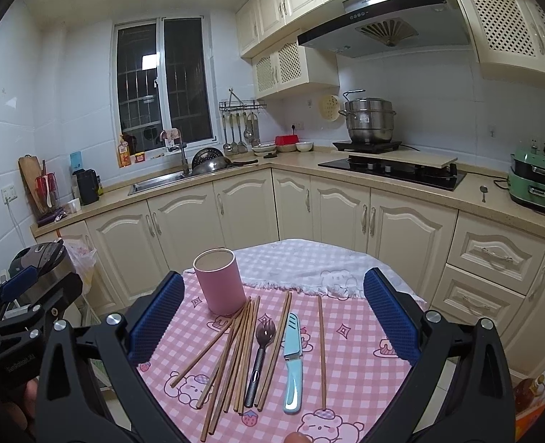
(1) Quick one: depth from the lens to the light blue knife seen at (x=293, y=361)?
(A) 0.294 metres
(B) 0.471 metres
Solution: (A)
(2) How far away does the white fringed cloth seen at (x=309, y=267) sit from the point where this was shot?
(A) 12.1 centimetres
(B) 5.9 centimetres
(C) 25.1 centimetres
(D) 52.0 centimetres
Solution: (D)
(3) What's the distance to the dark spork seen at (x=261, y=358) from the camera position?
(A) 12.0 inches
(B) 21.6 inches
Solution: (A)
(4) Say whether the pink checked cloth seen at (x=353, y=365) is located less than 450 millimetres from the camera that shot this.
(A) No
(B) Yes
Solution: (B)
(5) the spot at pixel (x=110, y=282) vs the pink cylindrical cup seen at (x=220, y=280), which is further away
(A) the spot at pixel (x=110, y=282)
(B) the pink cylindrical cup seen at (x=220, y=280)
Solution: (A)
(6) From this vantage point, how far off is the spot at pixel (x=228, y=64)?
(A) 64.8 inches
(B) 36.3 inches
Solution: (A)
